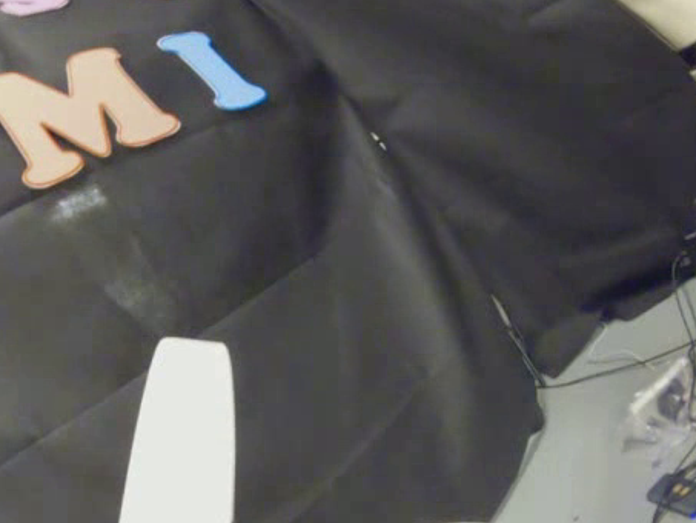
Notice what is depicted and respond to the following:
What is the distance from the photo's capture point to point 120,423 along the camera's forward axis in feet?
1.933

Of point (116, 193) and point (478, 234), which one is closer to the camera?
point (116, 193)

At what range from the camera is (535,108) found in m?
1.090

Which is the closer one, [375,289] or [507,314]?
[375,289]

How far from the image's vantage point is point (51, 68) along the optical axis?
77.5cm

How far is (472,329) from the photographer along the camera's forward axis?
1.054 meters

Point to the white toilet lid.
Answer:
(177, 465)

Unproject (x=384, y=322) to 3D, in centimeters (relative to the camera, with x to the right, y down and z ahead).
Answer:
(7.0, 12.7, 93.8)

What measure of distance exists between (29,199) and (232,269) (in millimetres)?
355

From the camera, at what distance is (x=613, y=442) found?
0.827 meters

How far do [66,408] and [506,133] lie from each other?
1120 mm

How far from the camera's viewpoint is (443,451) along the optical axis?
33.73 inches

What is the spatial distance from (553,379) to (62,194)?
1224mm

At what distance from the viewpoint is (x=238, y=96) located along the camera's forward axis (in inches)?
39.23

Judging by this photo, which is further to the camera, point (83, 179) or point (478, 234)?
point (478, 234)

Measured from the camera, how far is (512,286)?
1.231m

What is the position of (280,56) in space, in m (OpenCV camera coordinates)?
(-0.133, -0.597, 1.166)

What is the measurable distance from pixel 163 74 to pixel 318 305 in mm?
617
